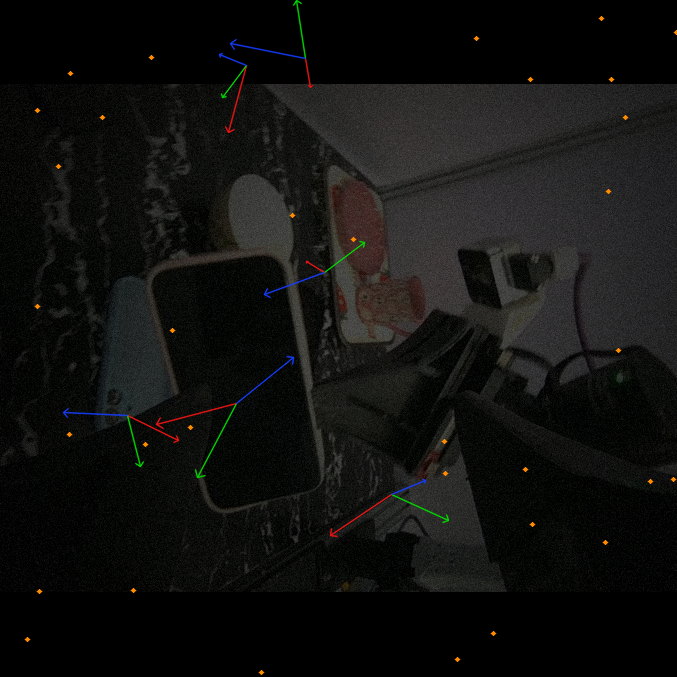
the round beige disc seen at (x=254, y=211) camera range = 49.2 centimeters
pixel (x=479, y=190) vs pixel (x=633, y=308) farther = Pixel (x=479, y=190)
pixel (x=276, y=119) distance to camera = 66.2 centimeters
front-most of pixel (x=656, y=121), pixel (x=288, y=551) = Pixel (x=288, y=551)
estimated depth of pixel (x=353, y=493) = 77.1 centimeters
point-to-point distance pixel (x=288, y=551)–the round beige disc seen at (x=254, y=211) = 46.9 centimeters
